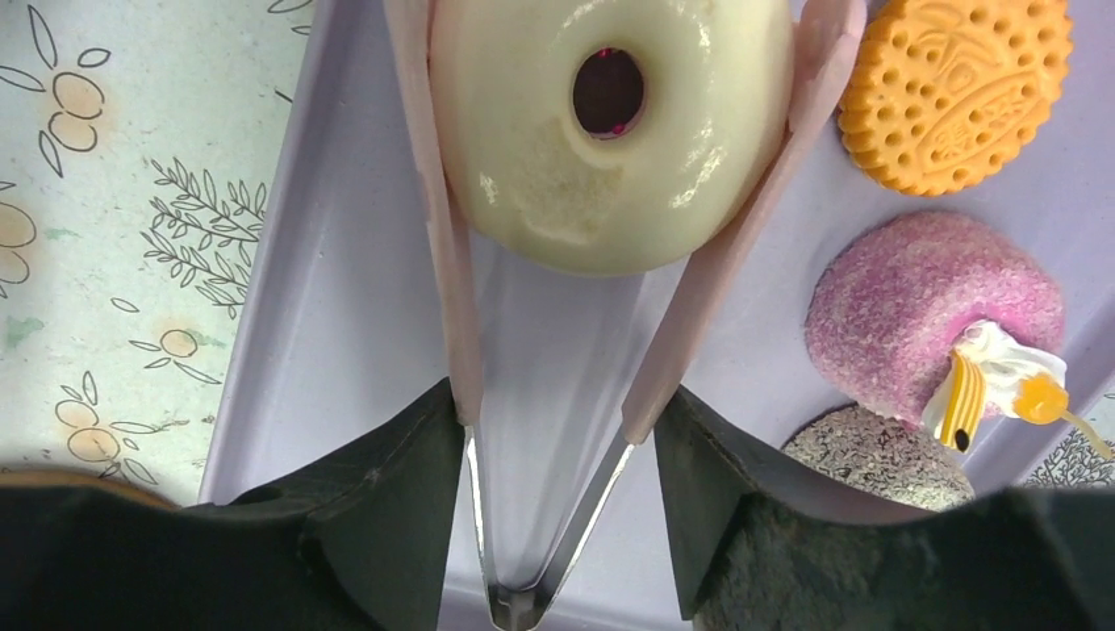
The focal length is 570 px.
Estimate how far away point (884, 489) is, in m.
0.146
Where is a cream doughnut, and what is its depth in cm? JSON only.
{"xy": [601, 204], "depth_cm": 10.2}
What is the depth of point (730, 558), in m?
0.081
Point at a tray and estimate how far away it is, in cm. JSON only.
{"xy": [338, 355], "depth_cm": 14.6}
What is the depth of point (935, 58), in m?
0.117
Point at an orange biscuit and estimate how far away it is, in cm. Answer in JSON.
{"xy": [961, 65], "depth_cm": 11.8}
